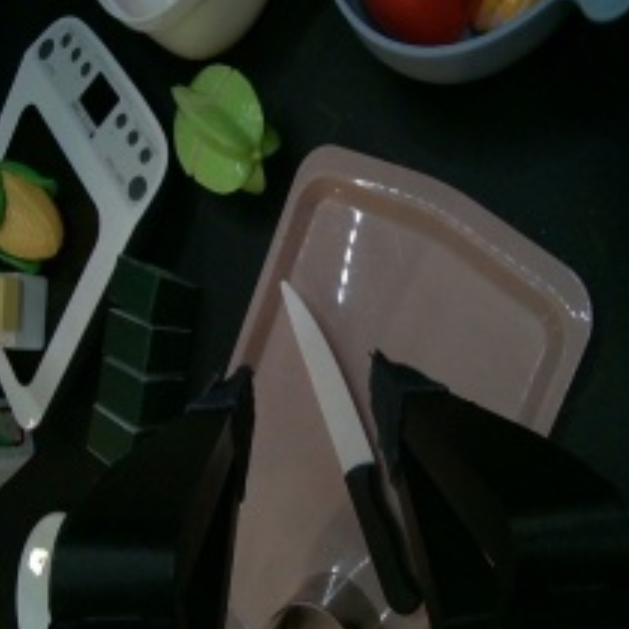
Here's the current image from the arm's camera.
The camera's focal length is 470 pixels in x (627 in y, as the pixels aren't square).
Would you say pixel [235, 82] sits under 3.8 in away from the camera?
No
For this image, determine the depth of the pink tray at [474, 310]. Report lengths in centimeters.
20.0 cm
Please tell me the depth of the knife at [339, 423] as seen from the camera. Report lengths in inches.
8.5 in
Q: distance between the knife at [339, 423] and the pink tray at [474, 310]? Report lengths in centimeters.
6.9 cm
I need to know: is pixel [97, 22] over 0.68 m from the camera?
No
